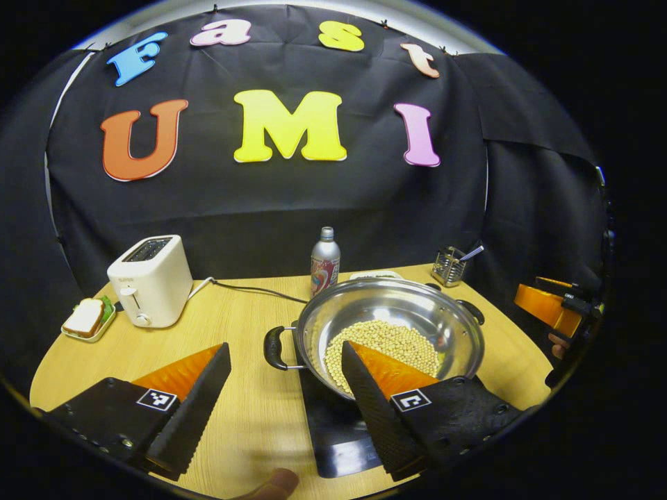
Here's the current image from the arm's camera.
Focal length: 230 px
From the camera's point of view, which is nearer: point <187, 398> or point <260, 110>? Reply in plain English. Measured from the camera, the closer of point <187, 398> and point <260, 110> is point <187, 398>.
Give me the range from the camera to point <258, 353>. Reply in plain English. The z-distance from the camera to point <258, 353> is 13.2 in.
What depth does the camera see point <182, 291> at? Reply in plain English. The camera sees point <182, 291> at a depth of 16.4 in.
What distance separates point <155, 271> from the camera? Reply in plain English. Point <155, 271> has a depth from the camera of 12.0 in.
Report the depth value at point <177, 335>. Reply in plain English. Relative to the camera, point <177, 335> sits at a depth of 13.1 in.
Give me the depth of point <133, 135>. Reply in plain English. The distance between the lens and point <133, 135> is 14.8 in.
